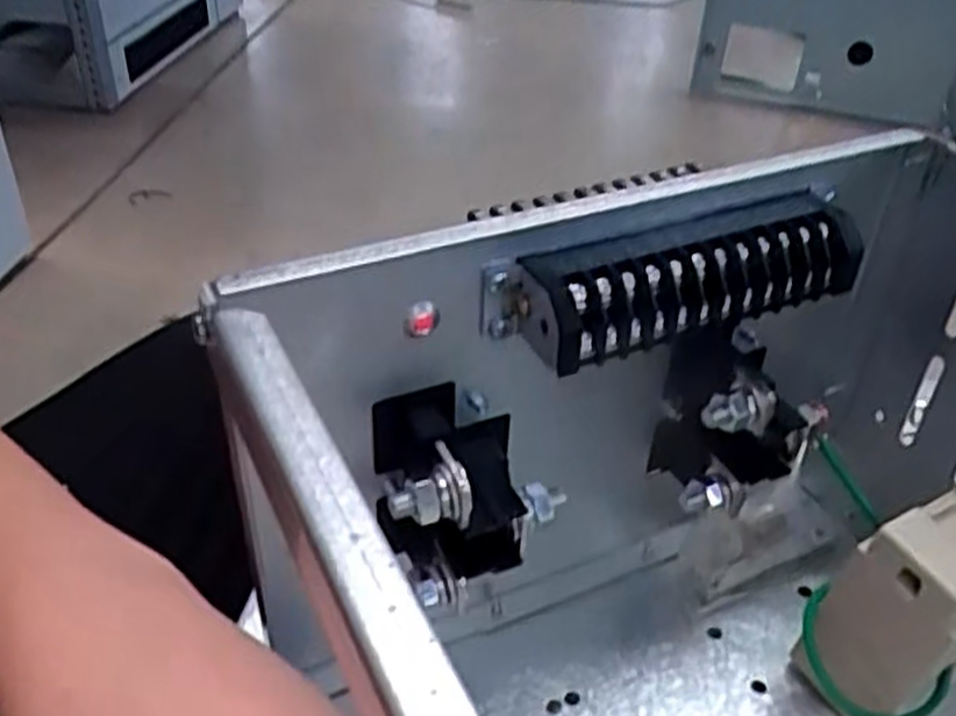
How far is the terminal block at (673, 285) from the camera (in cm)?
27.1
